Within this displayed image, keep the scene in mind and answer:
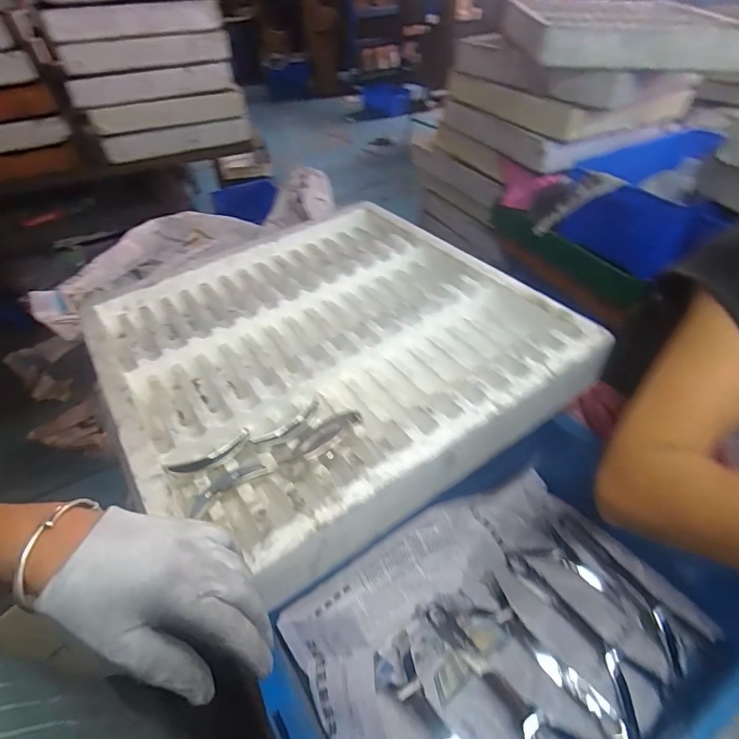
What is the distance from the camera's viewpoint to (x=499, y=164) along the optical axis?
4.754 feet

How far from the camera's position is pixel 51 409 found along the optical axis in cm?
180.0

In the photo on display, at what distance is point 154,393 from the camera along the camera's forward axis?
1.911 feet

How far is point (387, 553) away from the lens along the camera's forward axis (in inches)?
23.36

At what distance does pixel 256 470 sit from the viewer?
46.0 cm

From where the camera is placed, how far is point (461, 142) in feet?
5.104

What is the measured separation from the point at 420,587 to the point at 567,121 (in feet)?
4.143

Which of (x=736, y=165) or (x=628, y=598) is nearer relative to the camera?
(x=628, y=598)

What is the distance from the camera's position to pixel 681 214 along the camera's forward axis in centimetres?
103.8

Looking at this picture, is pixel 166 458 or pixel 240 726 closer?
pixel 166 458

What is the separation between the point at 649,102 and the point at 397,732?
1.570 metres

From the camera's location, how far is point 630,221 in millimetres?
1121

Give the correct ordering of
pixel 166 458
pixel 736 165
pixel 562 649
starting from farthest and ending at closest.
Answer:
pixel 736 165, pixel 562 649, pixel 166 458

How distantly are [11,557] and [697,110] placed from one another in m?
2.236

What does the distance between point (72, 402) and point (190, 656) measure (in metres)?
1.910

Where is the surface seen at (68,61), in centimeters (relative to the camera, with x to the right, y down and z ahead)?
(-95.3, -97.6, 141.5)

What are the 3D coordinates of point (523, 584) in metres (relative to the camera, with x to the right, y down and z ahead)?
(0.210, 0.293, 0.611)

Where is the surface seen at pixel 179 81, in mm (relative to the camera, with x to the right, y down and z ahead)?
(-680, -1035, 1606)

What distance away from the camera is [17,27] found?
53.43 inches

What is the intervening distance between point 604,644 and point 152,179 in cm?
198.5

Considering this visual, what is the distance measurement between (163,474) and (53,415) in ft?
5.573

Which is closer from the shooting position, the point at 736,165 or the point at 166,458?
the point at 166,458

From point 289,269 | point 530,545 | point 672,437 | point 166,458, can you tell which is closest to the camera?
point 672,437
